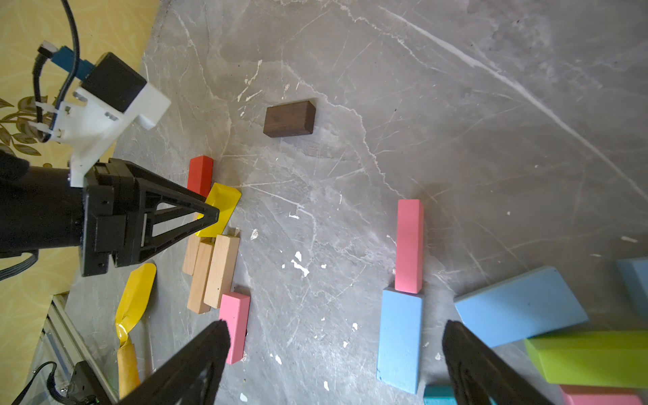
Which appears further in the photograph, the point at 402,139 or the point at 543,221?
the point at 402,139

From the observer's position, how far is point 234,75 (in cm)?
32.9

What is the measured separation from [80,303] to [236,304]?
1.419 ft

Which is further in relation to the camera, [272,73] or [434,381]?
[272,73]

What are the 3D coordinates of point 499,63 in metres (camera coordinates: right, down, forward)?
(0.132, -0.102, 0.178)

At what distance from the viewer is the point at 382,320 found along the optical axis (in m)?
0.171

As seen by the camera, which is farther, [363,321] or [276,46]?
[276,46]

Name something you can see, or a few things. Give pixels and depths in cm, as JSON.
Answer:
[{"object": "light blue block", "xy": [399, 336], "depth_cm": 16.4}, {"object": "green block", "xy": [588, 357], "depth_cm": 11.3}]

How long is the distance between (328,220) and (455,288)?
0.116 metres

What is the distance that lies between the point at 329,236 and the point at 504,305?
0.136 m

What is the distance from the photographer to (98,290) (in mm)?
410

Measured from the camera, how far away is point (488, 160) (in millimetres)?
171

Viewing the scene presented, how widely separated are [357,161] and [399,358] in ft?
0.501

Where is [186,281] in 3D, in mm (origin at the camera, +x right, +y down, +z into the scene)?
(-192, 98, 303)

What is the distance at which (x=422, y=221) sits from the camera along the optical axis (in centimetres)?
17.0

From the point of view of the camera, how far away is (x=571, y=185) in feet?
0.484

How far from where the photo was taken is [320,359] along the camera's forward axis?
20.3cm

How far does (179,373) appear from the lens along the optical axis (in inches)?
2.68
